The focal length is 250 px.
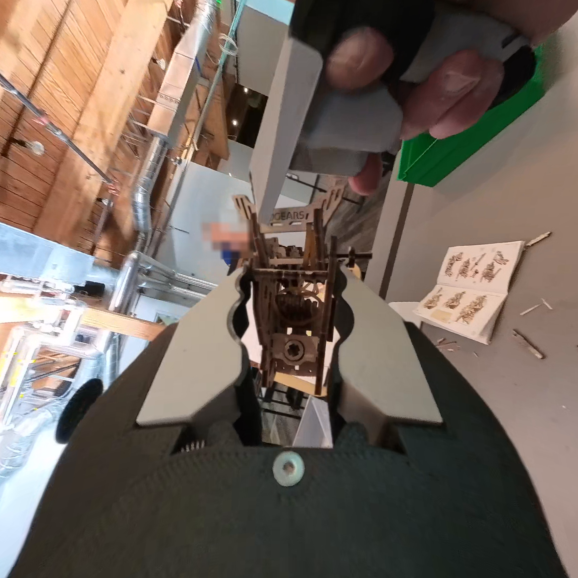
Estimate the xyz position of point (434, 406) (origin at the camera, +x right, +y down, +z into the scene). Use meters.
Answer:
(0.037, 0.030, 0.063)

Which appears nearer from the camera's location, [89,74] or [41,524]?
[41,524]

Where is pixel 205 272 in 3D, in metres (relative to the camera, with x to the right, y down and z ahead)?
(-1.576, -0.293, 4.786)

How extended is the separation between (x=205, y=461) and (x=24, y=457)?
148.82 inches

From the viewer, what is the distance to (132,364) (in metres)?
0.075

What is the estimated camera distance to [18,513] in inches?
98.08

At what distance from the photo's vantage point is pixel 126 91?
9.918 ft

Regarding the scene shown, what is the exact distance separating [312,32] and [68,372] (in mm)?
4627

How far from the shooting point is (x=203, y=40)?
3.494m

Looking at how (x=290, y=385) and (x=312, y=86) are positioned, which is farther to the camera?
(x=290, y=385)

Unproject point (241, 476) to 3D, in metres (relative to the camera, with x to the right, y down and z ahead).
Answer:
(-0.009, 0.036, 0.047)

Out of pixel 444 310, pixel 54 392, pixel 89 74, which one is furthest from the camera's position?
pixel 54 392

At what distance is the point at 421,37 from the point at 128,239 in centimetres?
478.3

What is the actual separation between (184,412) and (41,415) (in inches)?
144.12

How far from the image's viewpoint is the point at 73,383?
315.6 cm

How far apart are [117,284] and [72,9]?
8.731 feet

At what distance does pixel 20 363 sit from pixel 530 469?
351.0 cm

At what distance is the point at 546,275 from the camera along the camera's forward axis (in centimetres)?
36.0

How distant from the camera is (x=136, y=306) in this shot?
4002 mm

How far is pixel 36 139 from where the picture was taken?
2.512m

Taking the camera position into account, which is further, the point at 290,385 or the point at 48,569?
the point at 290,385

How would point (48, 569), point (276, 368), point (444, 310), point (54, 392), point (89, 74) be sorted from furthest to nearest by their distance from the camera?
point (54, 392), point (89, 74), point (444, 310), point (276, 368), point (48, 569)

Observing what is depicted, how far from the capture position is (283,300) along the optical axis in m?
0.145
